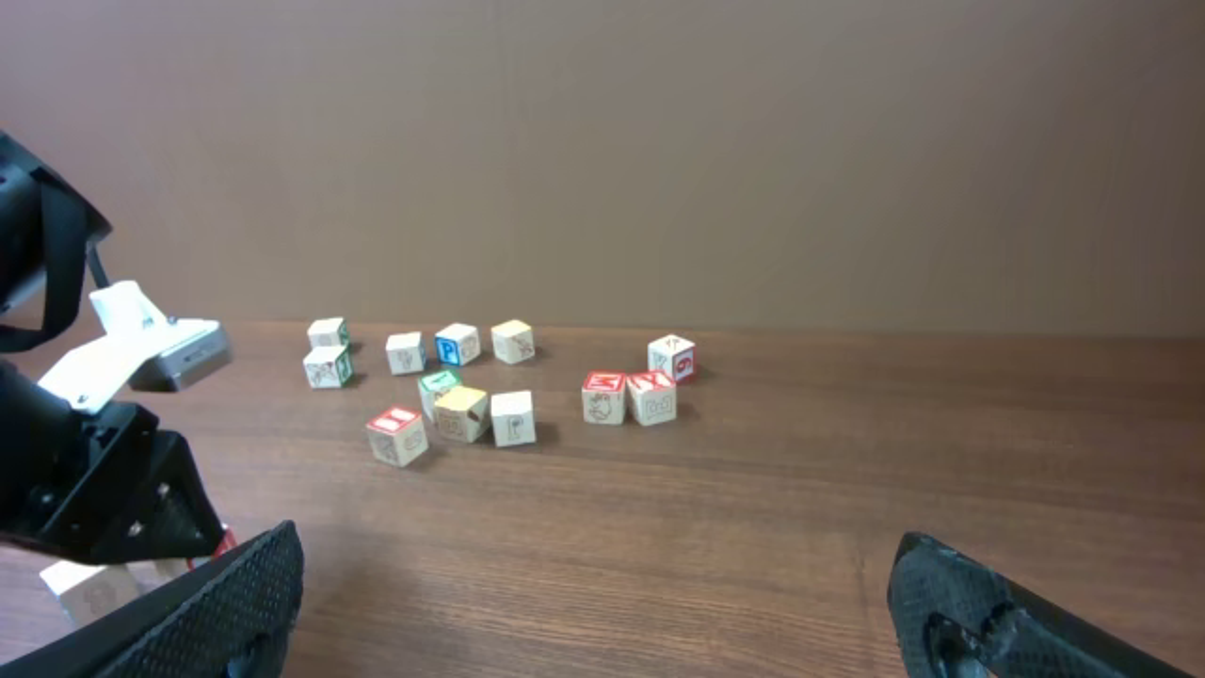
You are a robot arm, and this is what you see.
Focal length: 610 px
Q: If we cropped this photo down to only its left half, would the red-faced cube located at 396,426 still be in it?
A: Yes
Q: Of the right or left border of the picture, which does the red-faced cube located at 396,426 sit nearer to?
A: Left
